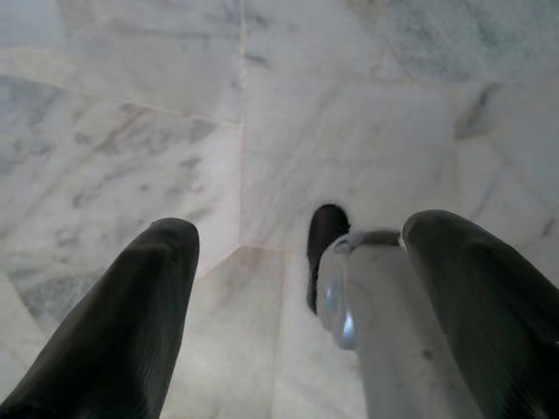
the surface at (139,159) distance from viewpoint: 63.0 cm
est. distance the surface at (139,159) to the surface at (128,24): 24.1 cm
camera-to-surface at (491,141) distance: 61.0 cm
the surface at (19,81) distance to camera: 63.7 cm
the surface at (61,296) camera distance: 64.1 cm
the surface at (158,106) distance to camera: 62.6 cm
